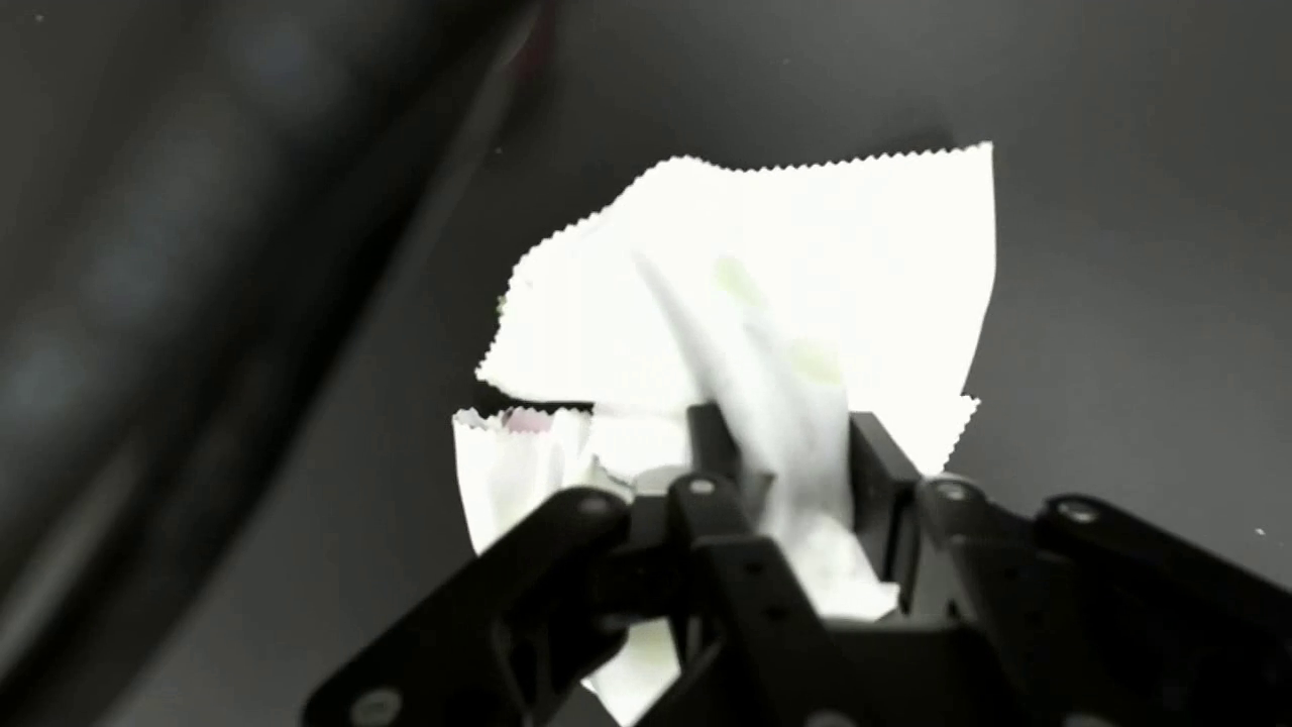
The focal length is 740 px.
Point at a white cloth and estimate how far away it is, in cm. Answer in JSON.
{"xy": [773, 291], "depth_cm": 17.5}
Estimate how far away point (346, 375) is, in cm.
20.9
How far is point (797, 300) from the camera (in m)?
0.176
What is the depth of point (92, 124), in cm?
18.7
